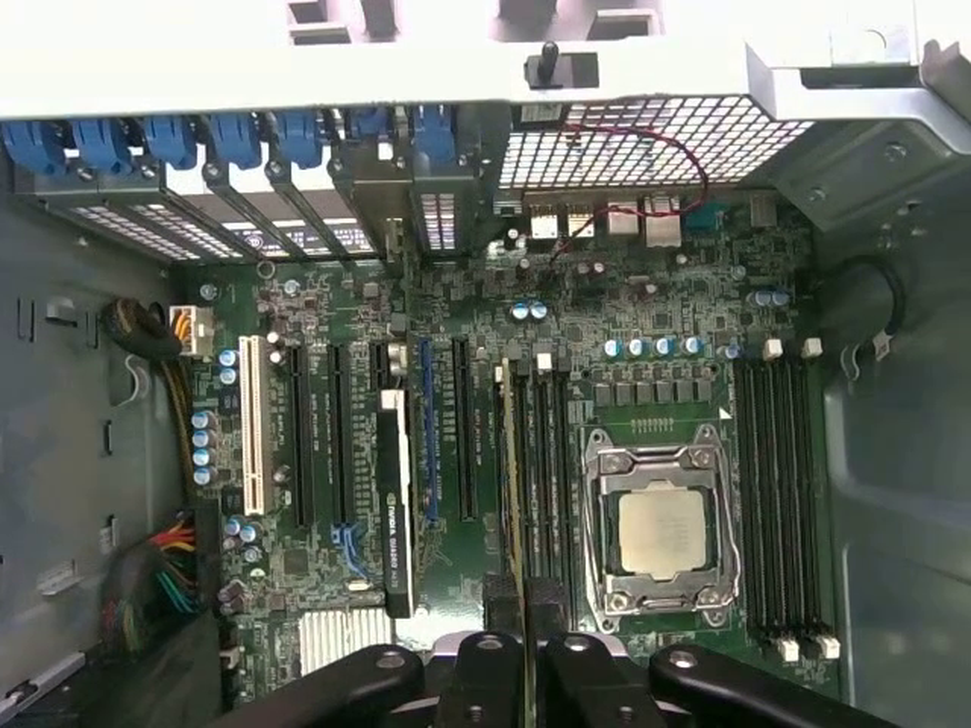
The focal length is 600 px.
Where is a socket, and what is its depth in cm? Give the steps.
Location: (660, 524)
Endpoints: (649, 445), (666, 611)
Size in pixels = sqrt((666 - 649)^2 + (611 - 445)^2) = 167 px
True size: about 8.3 cm
Depth = focal length * true size / size in pixels = 600 * 8.3 / 167 = 29.8 cm
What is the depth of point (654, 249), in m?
0.29
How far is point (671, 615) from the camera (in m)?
0.30
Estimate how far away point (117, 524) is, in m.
0.24
